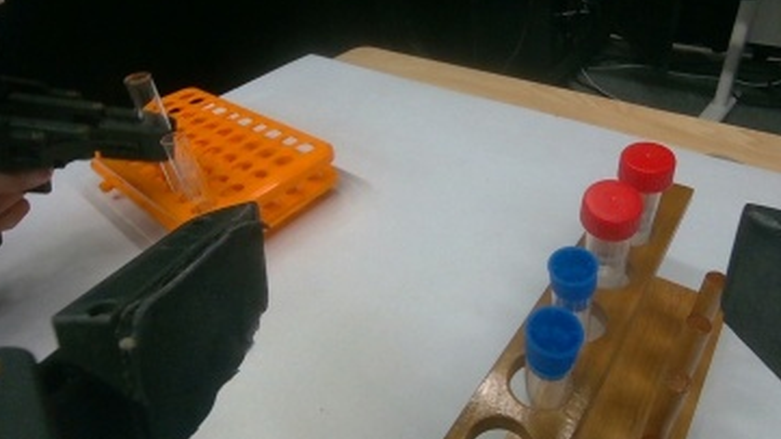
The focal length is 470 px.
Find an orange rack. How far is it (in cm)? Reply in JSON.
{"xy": [262, 158], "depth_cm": 37.8}
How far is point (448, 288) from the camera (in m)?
0.311
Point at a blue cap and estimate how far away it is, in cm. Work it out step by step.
Location: (554, 334)
Edges: (554, 308), (554, 379)
Span in pixels = 379 − 308 = 71 px
Real span ≈ 2.0 cm
Distance from the camera = focal length × real span ÷ span in pixels = 470 × 2.0 ÷ 71 = 13.2 cm
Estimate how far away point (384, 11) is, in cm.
171.5
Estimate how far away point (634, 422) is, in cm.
21.6
